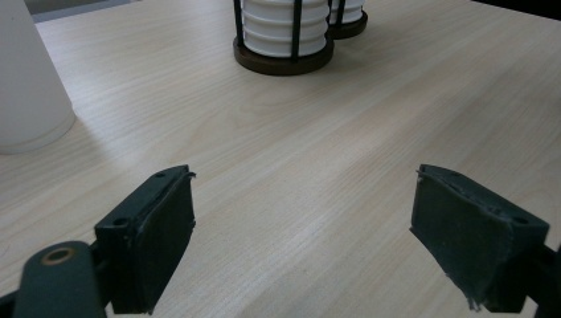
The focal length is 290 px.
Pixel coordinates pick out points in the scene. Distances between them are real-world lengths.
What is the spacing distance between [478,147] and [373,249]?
4.76 inches

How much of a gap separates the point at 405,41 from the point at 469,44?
0.238 ft

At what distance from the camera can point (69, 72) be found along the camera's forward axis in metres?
0.275

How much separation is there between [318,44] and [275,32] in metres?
0.046

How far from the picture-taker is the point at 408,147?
0.661 feet

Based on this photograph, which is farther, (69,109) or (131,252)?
(69,109)

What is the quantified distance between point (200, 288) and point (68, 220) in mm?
88

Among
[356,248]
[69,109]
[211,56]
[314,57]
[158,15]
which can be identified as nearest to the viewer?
[356,248]

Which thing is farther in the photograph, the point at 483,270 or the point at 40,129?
the point at 40,129

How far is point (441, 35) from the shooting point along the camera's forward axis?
346mm

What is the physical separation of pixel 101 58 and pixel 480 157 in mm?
353

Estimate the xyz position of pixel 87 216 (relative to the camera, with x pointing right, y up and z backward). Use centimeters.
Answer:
(-10.7, -3.2, -15.9)

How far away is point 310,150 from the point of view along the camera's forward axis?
0.199 metres

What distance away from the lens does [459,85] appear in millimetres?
263

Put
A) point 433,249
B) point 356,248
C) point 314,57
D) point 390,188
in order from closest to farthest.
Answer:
point 433,249 < point 356,248 < point 390,188 < point 314,57

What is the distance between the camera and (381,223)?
15.7 centimetres

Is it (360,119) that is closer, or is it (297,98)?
(360,119)

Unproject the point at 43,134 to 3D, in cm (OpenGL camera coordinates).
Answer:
(-16.3, 1.7, -19.5)

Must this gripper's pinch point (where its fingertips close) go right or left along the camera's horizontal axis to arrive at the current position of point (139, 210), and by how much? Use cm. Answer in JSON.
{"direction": "left", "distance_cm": 4.3}

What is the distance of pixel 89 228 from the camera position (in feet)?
0.504

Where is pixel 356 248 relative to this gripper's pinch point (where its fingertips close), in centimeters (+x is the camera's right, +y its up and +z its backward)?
(2.9, -3.8, -3.3)

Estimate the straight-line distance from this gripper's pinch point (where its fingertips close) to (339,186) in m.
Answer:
0.069

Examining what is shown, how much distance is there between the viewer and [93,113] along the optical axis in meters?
0.228

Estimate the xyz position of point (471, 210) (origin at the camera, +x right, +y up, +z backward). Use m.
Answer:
(0.049, -0.013, -0.073)

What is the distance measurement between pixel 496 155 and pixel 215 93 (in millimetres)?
220

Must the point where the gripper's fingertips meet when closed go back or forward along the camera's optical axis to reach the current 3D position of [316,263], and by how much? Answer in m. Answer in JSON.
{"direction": "forward", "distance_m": 0.028}

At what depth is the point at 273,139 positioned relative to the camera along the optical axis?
0.207 meters
